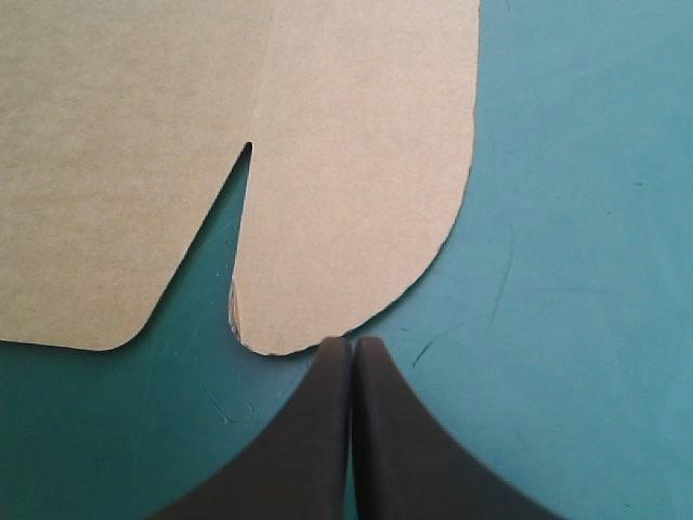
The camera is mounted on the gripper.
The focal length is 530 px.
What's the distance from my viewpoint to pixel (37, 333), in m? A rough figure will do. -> 0.21 meters
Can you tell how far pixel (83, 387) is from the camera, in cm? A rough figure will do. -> 21 centimeters
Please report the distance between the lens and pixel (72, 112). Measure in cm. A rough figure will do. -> 25 centimeters
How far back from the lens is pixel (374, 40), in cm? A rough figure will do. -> 25 centimeters
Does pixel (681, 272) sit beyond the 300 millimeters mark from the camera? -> No
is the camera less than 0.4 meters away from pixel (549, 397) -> Yes
